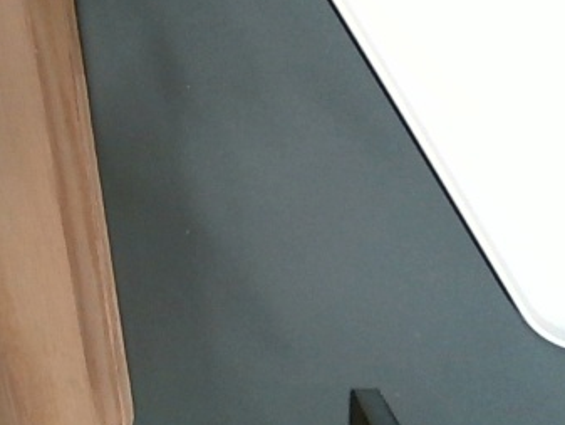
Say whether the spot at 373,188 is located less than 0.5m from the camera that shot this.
yes
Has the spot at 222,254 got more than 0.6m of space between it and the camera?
no
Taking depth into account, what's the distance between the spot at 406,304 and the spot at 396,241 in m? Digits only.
0.038
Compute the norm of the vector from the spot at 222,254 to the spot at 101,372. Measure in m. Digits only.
0.105
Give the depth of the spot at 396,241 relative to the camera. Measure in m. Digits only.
0.371
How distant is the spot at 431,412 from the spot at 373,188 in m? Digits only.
0.137
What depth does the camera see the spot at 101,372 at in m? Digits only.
0.395
